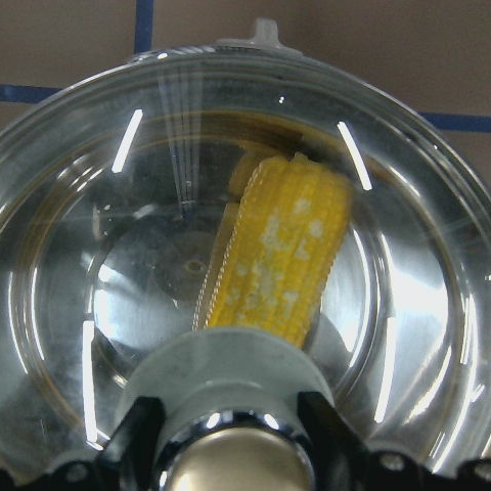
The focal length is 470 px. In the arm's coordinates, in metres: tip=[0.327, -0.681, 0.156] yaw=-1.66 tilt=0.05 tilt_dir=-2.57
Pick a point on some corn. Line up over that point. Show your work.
Corn: pixel (293, 212)
Where the gripper would land: (208, 326)
Gap right in the image ≈ 0.035 m
Gap up in the image ≈ 0.065 m
Image right, in the arm's axes = (cos(yaw), sin(yaw)) = (cos(-1.66), sin(-1.66)) = (-0.089, -0.996)
Image up, in the arm's axes = (-sin(yaw), cos(yaw)) = (0.996, -0.089)
Move = gap right × image right + gap up × image up = 0.035 × (-0.089, -0.996) + 0.065 × (0.996, -0.089) = (0.062, -0.041) m
New position = tip + move = (0.327, -0.681) + (0.062, -0.041) = (0.389, -0.722) m
Length of the move = √(0.062² + (-0.041)²) = 0.074 m
Lined up before the move (within 0.02 m)? 0.074 ≥ 0.02, so no
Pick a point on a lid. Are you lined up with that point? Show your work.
Lid: pixel (58, 261)
Where the gripper would land: (208, 326)
Gap right in the image ≈ -0.081 m
Gap up in the image ≈ 0.038 m
Image right, in the arm's axes = (cos(yaw), sin(yaw)) = (cos(-1.66), sin(-1.66)) = (-0.089, -0.996)
Image up, in the arm's axes = (-sin(yaw), cos(yaw)) = (0.996, -0.089)
Move = gap right × image right + gap up × image up = -0.081 × (-0.089, -0.996) + 0.038 × (0.996, -0.089) = (0.045, 0.077) m
New position = tip + move = (0.327, -0.681) + (0.045, 0.077) = (0.372, -0.604) m
Length of the move = √(0.045² + 0.077²) = 0.089 m
Lined up (within 0.02 m)? 0.089 ≥ 0.02, so no
